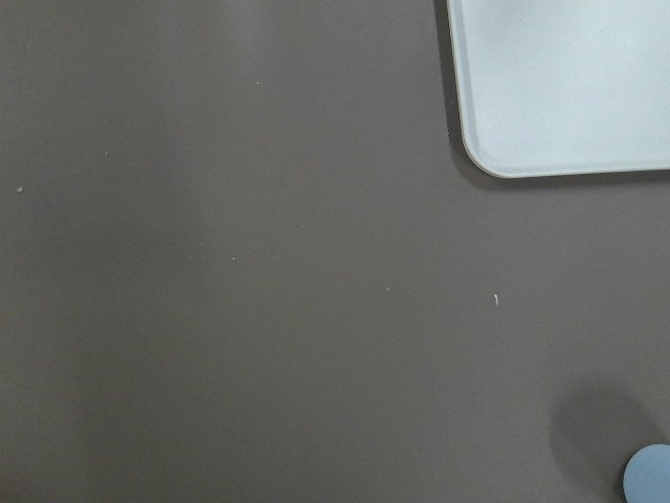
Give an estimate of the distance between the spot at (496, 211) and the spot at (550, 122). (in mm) 85
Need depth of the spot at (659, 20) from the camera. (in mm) 401
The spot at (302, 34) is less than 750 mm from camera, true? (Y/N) Y
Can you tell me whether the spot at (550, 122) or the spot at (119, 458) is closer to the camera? spot at (119, 458)
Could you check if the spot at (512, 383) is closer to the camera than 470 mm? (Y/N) Y
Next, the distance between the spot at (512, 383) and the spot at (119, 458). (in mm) 277
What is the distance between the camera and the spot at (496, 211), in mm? 369
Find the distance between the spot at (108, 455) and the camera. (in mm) 324
